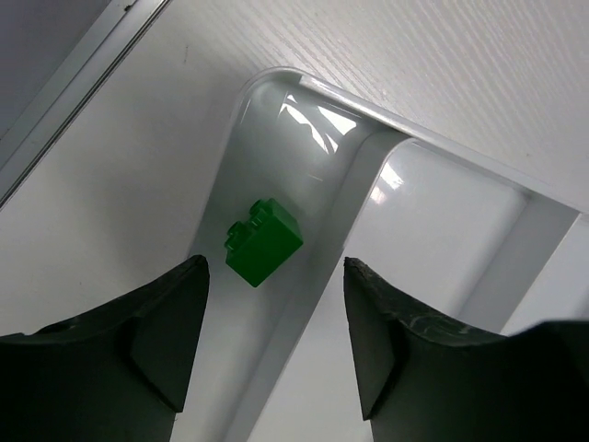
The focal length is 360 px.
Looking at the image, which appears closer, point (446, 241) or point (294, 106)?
point (294, 106)

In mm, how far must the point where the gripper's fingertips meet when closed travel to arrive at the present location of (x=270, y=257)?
12

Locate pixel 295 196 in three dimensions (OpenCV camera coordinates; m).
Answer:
(0.004, -0.014, 0.187)

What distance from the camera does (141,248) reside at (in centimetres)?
19.1

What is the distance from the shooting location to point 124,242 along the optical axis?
19.0 centimetres

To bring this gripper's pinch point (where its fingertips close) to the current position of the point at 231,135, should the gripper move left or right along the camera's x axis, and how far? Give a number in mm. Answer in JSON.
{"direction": "left", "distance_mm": 22}

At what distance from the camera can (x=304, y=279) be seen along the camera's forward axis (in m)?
0.203

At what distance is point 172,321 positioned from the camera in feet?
0.340

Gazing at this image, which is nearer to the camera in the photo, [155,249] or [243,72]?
[243,72]

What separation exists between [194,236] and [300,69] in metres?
0.098

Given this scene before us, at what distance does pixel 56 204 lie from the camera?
0.594 feet

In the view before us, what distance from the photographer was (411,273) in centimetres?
20.6

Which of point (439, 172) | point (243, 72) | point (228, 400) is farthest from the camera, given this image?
point (228, 400)

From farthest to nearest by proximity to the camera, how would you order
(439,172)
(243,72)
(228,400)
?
(228,400), (439,172), (243,72)

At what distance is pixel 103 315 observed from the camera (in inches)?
3.32

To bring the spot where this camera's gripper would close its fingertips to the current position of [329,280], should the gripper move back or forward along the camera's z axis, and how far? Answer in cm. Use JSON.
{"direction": "forward", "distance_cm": 5.5}

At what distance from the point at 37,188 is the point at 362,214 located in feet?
0.541

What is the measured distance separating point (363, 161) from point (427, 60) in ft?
0.184

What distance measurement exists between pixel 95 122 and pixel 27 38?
4.4 centimetres

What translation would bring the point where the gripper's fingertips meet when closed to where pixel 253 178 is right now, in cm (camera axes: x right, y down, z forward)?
(-1.2, -4.0, 3.3)

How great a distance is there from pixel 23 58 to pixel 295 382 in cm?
22.4

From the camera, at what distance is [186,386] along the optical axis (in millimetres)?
119

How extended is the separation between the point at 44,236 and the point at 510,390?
210 mm

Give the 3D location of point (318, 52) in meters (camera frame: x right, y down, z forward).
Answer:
(0.015, -0.080, 0.167)

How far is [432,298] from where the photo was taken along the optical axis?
212 millimetres

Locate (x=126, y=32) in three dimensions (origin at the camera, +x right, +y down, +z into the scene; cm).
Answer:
(-7.3, -8.6, 16.1)
